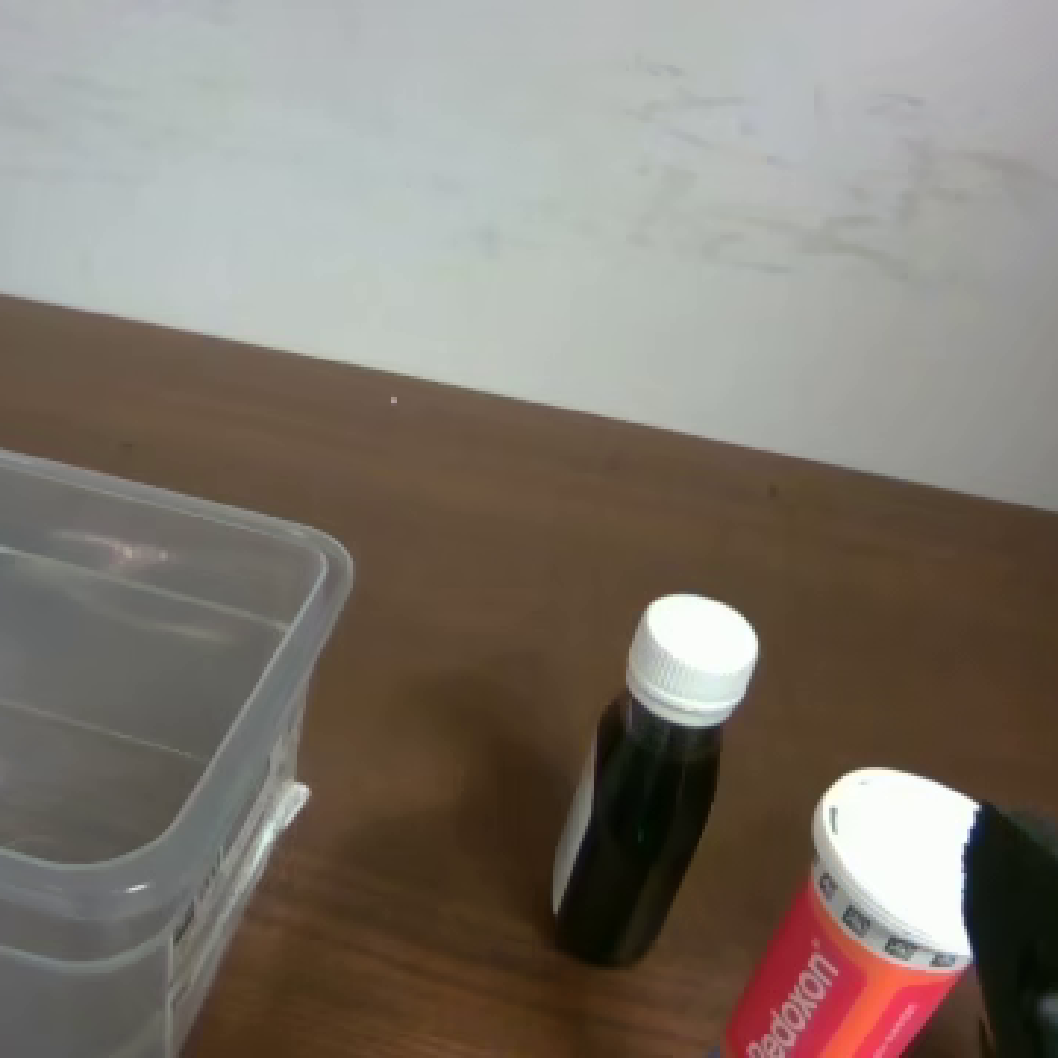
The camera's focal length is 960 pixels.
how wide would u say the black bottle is About 32 millimeters.
